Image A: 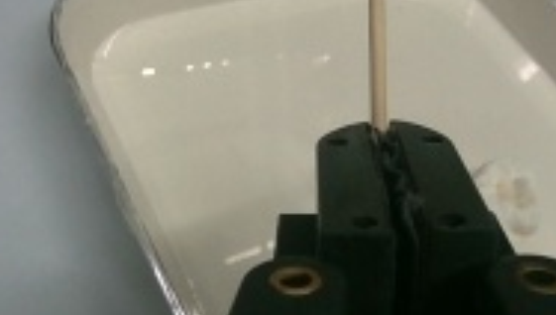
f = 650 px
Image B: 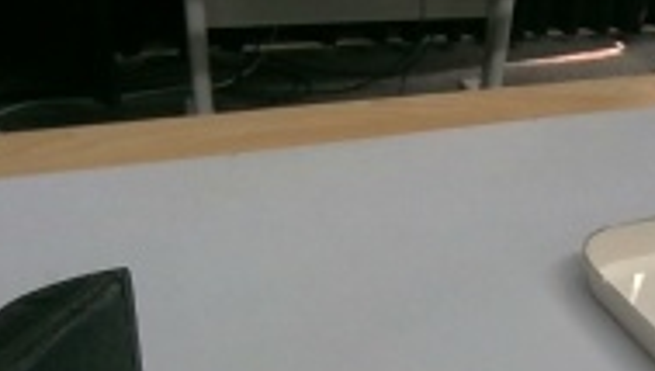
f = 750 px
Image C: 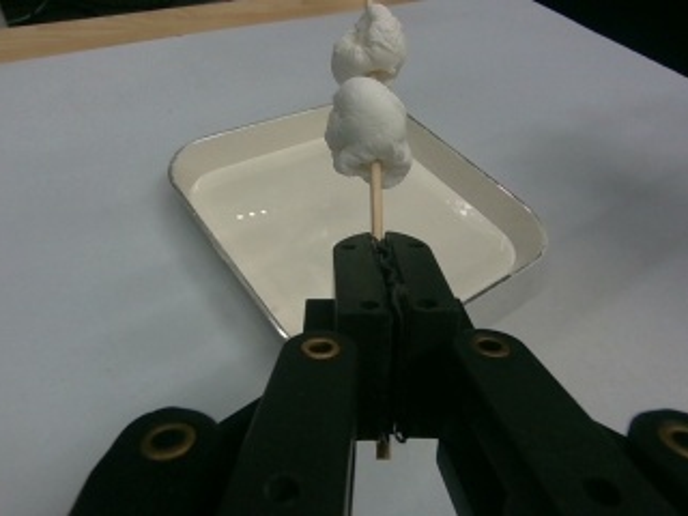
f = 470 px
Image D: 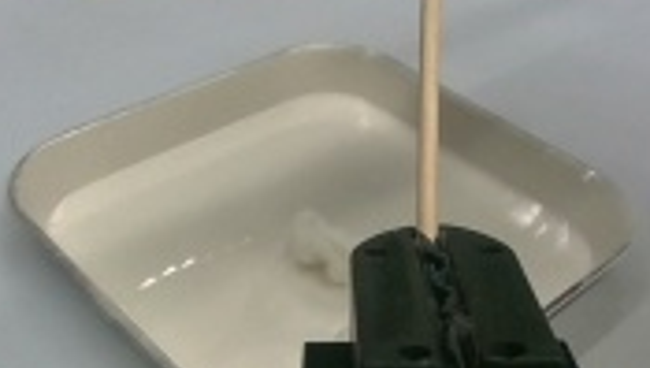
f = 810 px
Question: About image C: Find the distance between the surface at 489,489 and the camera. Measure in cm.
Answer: 6.1 cm

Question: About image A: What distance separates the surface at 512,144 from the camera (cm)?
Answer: 18.4 cm

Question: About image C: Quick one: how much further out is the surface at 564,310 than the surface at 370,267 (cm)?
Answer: 13.6 cm

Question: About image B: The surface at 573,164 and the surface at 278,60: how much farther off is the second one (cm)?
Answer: 177.2 cm

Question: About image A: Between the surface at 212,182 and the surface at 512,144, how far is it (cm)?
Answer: 8.8 cm

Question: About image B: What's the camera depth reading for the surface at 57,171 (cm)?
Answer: 45.9 cm

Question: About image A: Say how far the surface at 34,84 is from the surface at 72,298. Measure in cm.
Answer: 6.1 cm

